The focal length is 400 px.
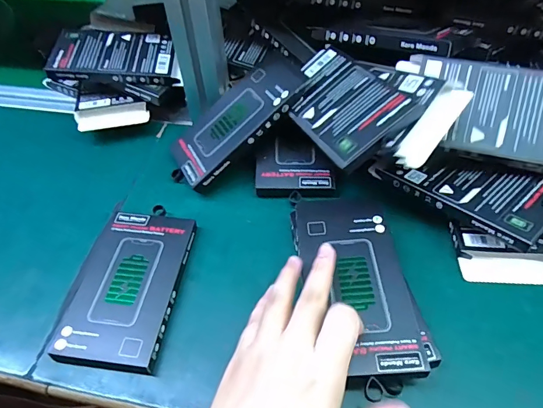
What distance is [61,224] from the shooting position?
382mm

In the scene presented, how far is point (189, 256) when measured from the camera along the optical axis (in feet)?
1.155

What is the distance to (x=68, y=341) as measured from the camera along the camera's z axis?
29.8 centimetres

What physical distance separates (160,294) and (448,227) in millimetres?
257

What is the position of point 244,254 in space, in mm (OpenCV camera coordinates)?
(-24, 45, 354)

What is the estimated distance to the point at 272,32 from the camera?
43.3 cm

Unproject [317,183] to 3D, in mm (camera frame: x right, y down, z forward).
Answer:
(45, -20, 389)

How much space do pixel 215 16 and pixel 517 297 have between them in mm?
366

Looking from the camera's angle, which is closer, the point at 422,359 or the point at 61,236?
the point at 422,359

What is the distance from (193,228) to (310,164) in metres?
0.131

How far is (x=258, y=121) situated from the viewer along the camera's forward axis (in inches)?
14.98

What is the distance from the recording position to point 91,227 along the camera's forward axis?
38.1 cm

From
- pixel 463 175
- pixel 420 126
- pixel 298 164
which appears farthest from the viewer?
pixel 298 164

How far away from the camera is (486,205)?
325 mm

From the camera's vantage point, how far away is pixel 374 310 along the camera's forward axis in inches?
11.48

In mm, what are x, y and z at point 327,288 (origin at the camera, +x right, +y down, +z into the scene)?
(38, 58, 274)

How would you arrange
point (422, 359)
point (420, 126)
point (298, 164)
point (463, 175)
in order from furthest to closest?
point (298, 164) > point (463, 175) > point (420, 126) > point (422, 359)

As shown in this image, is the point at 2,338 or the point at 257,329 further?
the point at 2,338

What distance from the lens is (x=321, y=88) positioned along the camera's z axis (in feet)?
1.219

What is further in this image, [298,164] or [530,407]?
[298,164]

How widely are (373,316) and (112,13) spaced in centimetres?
46.5

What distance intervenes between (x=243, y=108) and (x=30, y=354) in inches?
10.98

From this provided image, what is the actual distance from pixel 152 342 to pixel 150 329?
0.43 inches
